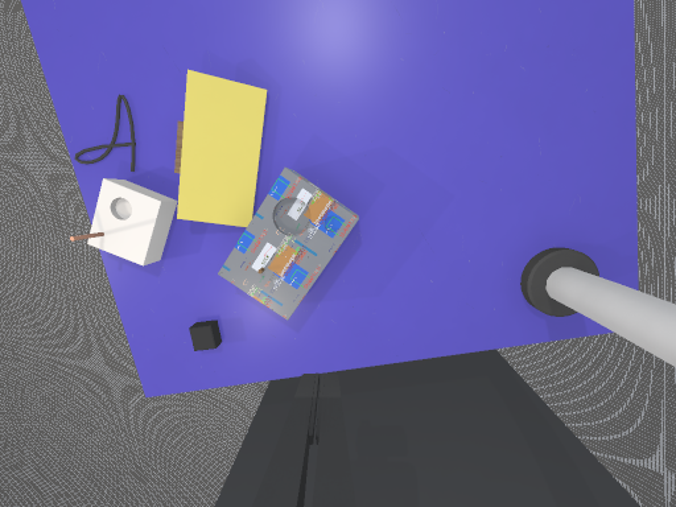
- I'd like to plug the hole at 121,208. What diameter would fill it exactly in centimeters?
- 2.8 centimetres
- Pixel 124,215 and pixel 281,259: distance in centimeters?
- 21.7 centimetres
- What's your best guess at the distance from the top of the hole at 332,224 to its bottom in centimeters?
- 0.6 centimetres
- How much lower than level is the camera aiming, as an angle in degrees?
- 79 degrees
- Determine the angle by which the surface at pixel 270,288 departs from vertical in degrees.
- 90 degrees
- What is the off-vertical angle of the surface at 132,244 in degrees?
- 90 degrees
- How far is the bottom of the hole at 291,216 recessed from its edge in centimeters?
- 1.1 centimetres
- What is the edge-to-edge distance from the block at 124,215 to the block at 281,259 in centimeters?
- 10.1 centimetres
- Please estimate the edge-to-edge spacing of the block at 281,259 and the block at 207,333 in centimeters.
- 8.6 centimetres
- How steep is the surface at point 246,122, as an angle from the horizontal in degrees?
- 19 degrees
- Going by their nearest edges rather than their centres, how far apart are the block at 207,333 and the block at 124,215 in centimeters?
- 10.1 centimetres
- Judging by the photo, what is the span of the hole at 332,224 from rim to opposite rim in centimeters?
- 1.9 centimetres
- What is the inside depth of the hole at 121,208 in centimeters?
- 0.9 centimetres
